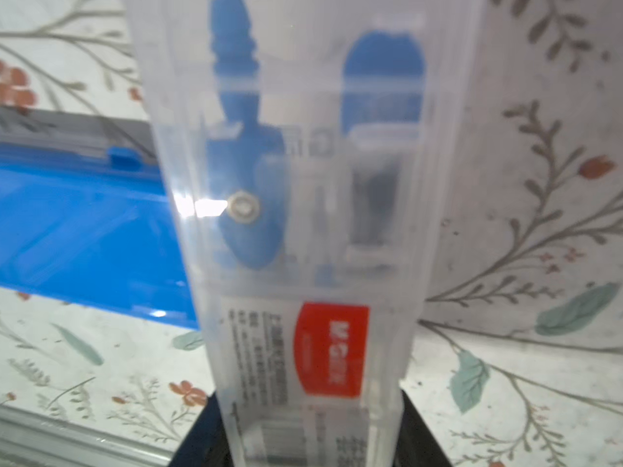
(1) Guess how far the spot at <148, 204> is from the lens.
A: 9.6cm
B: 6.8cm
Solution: A
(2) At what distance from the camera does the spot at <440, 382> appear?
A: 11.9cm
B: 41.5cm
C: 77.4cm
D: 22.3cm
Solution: A
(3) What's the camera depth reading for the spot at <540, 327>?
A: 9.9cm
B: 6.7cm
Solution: A
